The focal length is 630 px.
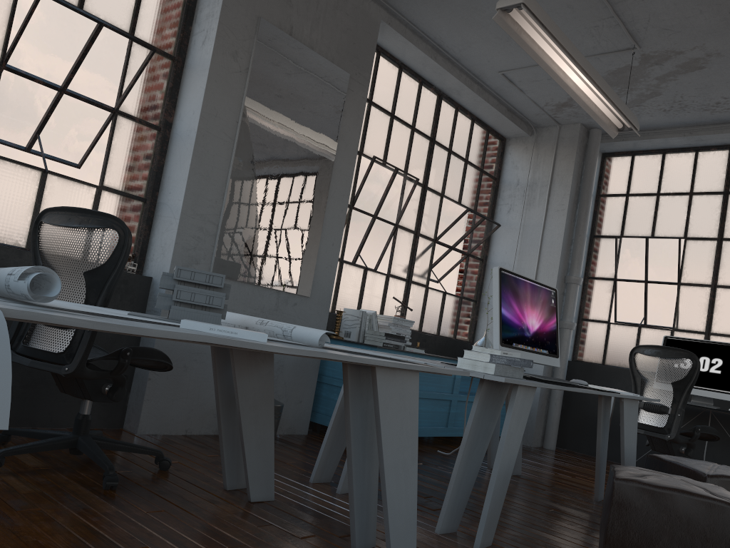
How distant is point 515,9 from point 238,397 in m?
2.51

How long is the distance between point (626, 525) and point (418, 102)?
4.28 metres

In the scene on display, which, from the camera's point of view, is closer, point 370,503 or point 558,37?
point 370,503

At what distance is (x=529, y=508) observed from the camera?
3437 mm

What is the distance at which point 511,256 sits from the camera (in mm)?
6623

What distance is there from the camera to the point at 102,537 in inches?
77.8

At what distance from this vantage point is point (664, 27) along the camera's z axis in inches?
175

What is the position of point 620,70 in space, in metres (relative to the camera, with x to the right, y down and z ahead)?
(2.09, -1.80, 5.16)

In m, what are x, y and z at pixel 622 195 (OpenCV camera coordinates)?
(2.70, -1.01, 6.63)

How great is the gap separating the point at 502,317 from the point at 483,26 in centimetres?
266

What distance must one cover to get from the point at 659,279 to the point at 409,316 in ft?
8.35

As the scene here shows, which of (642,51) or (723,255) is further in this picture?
(723,255)

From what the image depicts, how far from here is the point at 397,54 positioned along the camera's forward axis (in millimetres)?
5357

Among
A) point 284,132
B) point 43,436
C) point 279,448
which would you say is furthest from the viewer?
point 284,132

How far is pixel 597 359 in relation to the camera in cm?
653

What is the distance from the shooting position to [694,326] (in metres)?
5.99

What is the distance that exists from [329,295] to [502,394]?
6.55 ft

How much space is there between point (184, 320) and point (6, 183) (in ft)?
7.14

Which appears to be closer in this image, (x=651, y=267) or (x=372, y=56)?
(x=372, y=56)

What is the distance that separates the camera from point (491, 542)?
8.61 ft

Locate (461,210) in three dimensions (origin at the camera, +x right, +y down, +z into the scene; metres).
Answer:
(5.69, -4.80, 37.23)

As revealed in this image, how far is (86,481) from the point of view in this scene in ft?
8.28

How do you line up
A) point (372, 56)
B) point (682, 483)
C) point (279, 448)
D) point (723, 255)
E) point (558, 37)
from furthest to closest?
point (723, 255), point (372, 56), point (279, 448), point (558, 37), point (682, 483)
